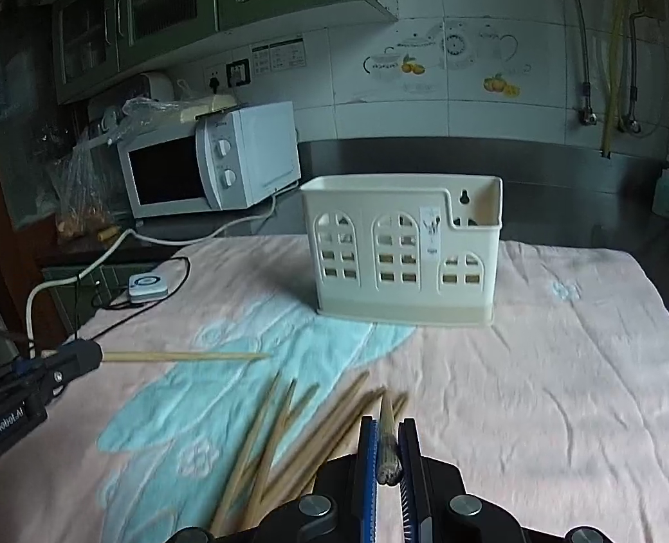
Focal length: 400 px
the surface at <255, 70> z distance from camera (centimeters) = 114
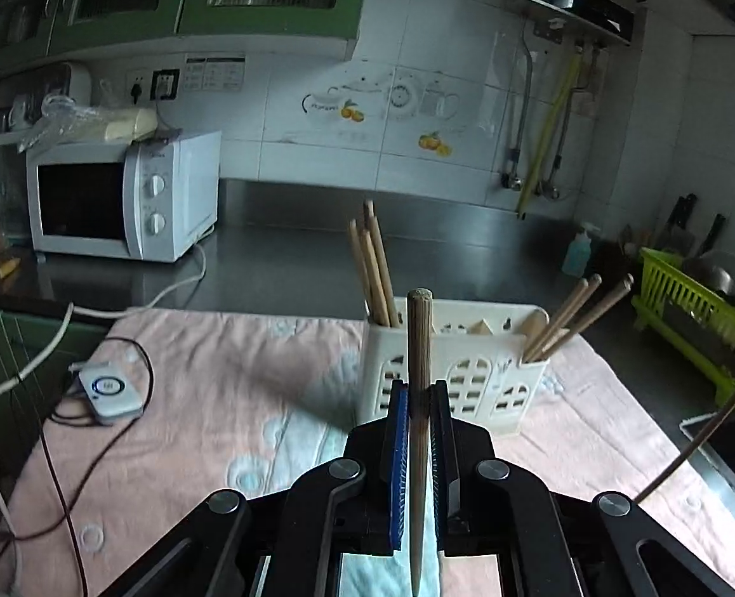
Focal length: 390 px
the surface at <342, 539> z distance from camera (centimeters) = 6
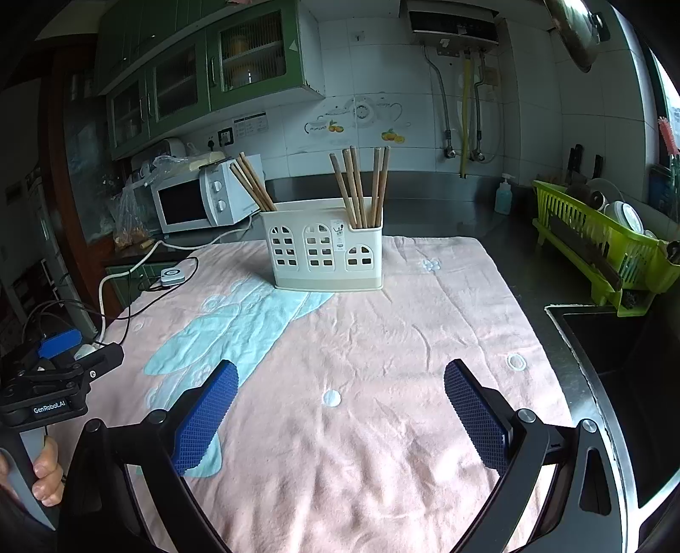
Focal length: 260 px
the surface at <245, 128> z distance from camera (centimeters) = 102
